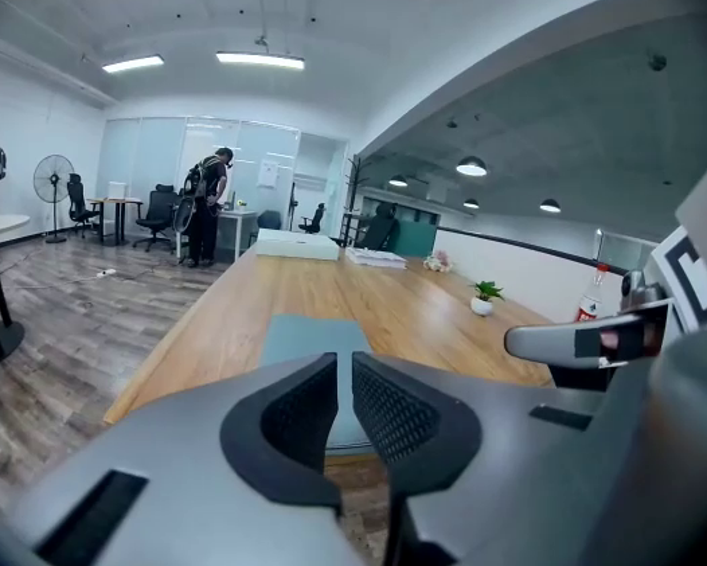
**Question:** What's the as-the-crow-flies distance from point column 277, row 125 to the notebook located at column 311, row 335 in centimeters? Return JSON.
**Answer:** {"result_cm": 395.0}

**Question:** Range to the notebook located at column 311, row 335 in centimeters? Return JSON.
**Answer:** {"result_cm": 30.1}

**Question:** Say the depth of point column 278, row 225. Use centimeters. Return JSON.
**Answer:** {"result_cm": 322.7}

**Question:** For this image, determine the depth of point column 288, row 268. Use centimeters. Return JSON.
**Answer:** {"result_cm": 60.0}

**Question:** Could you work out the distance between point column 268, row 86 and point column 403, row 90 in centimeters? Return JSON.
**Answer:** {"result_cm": 248.7}

